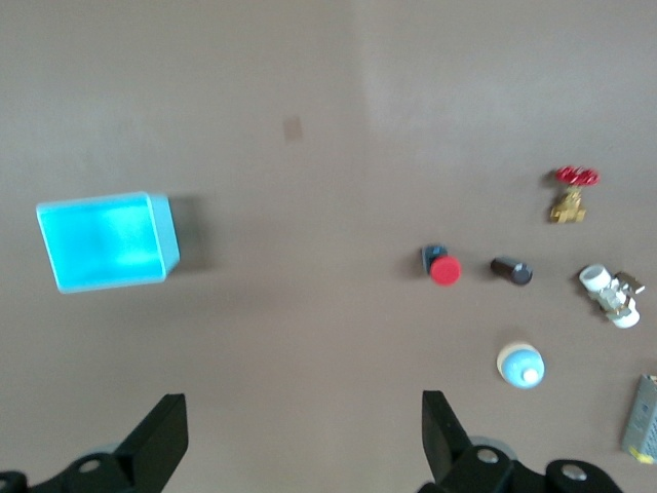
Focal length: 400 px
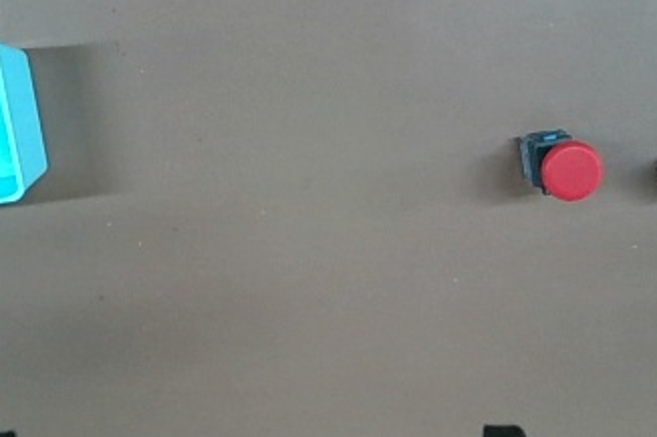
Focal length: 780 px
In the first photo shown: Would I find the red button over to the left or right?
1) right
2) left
1
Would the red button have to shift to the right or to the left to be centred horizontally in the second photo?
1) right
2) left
2
